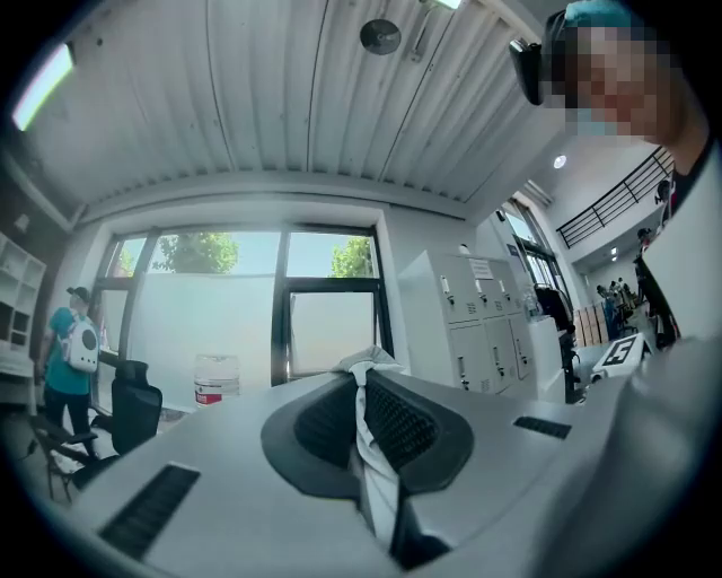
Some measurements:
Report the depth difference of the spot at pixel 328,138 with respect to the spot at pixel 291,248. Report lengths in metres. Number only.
-0.50
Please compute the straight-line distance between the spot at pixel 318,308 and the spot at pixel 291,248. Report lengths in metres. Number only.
0.74
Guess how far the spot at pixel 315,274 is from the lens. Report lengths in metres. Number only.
1.75
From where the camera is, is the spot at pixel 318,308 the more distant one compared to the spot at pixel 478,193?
no
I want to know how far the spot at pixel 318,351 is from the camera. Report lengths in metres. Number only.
1.57
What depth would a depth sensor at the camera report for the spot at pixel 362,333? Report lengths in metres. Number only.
1.72
